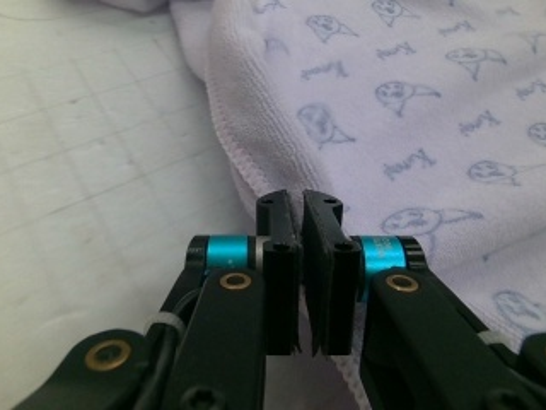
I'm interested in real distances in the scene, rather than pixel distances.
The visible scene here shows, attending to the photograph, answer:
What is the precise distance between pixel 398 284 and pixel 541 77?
0.724 ft

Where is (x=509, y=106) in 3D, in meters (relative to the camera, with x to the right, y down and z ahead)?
(0.125, -0.052, 0.199)

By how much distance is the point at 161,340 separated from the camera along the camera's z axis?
5.9 cm

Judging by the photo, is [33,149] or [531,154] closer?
[33,149]

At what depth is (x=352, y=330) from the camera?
3.13 inches

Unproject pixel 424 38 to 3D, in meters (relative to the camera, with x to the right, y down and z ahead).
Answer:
(0.088, -0.098, 0.219)

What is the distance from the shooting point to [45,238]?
11.4cm

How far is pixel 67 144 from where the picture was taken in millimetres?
134

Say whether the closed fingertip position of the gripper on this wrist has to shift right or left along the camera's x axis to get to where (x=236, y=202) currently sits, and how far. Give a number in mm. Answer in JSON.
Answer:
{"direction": "left", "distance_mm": 19}

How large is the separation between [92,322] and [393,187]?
0.373ft

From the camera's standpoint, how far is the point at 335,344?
0.261 ft

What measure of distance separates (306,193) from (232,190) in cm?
3.5

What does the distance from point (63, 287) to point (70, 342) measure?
1.6cm

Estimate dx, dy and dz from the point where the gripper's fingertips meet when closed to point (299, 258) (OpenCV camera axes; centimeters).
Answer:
(0.0, 0.5, -3.2)

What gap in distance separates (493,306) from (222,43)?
0.423ft

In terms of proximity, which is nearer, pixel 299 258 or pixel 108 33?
pixel 299 258

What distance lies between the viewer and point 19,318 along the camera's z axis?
0.100m

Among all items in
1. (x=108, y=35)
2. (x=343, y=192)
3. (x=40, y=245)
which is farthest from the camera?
(x=108, y=35)

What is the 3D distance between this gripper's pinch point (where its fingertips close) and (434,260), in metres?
0.046

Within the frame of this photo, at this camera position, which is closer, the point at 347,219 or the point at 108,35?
the point at 347,219

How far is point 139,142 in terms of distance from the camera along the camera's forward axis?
0.140m

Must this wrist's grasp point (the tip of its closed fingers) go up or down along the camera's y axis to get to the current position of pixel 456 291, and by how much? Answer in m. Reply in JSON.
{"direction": "down", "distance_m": 0.020}

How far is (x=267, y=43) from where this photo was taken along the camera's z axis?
172 millimetres

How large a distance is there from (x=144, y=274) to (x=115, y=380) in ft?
0.218

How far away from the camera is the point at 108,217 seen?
121mm

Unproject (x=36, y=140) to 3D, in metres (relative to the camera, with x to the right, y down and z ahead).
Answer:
(-0.088, -0.024, 0.133)

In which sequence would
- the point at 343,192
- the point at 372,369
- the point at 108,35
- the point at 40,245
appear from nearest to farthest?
the point at 372,369
the point at 40,245
the point at 343,192
the point at 108,35
